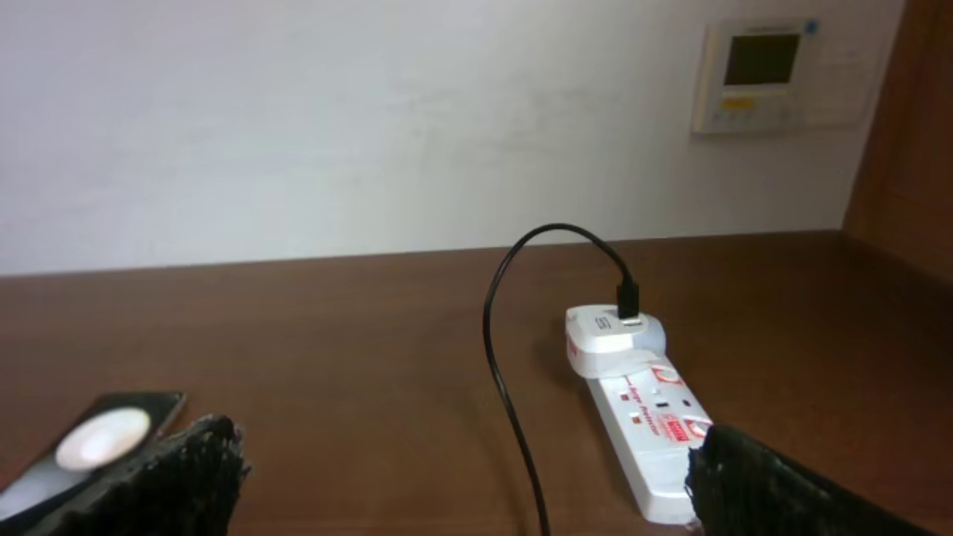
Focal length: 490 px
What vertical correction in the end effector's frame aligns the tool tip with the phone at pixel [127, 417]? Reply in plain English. The up/down move of the end effector in its own frame that lines it up with the phone at pixel [127, 417] is 18.3cm down.
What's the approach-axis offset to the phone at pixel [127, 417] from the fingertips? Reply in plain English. The forward distance from the fingertips along the approach axis to the phone at pixel [127, 417] is 20.8cm.
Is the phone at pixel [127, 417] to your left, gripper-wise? Yes.
